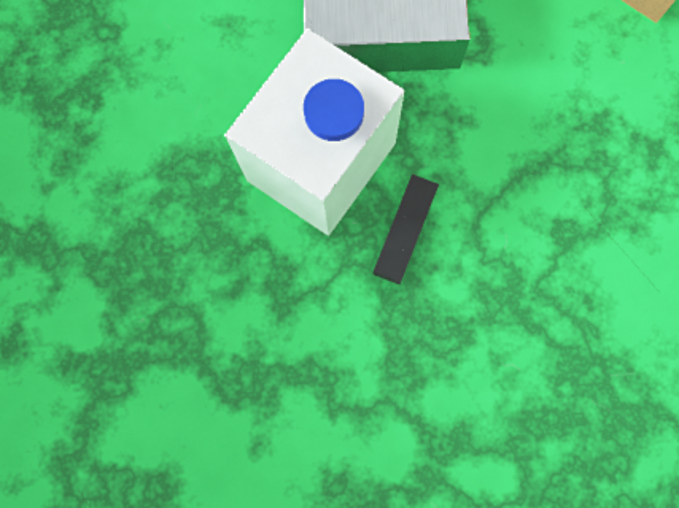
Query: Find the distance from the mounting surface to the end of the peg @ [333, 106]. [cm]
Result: 0.7
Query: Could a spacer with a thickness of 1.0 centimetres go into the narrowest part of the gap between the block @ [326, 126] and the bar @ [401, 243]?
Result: yes
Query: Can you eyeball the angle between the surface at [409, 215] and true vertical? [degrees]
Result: 90
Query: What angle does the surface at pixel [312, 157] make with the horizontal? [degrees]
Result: 0
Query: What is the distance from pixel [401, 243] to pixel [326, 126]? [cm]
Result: 8.7
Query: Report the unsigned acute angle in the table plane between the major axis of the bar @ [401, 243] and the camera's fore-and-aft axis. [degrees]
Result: 27
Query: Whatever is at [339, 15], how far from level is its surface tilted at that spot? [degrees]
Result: 0
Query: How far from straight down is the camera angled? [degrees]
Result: 13
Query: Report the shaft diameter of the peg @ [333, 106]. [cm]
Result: 3.0
